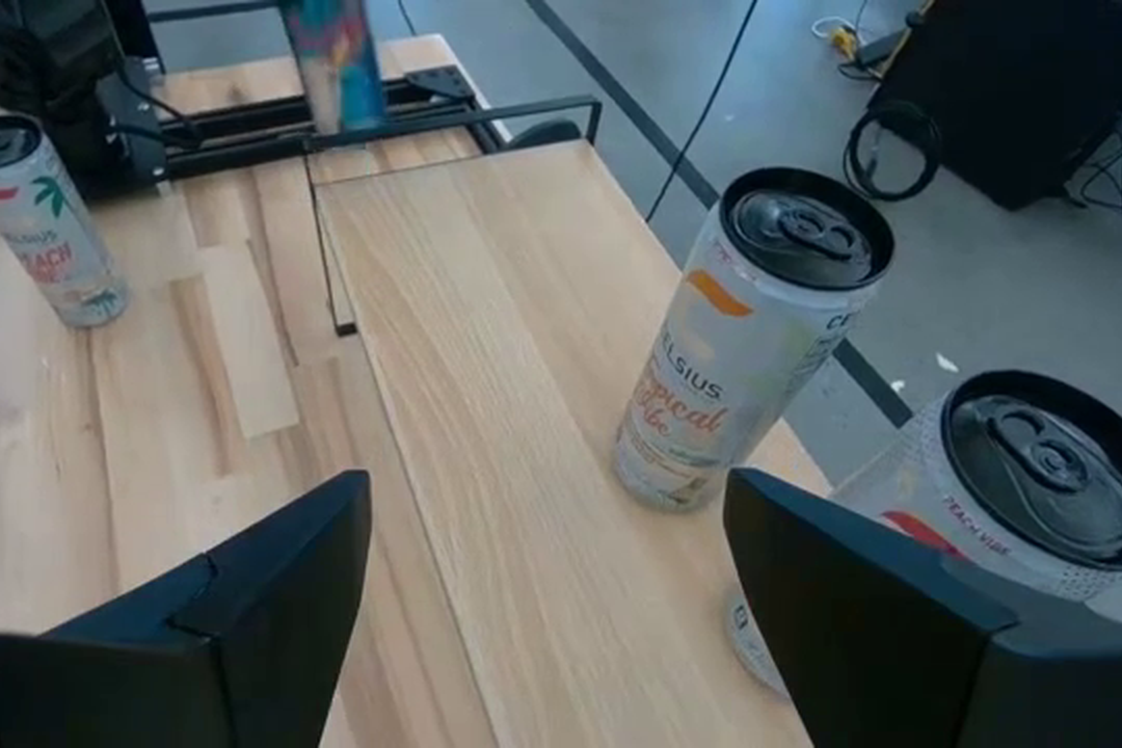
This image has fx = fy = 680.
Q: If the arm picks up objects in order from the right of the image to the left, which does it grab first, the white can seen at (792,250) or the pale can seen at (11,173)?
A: The white can
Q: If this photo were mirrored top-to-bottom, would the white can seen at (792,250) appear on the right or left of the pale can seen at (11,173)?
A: Right
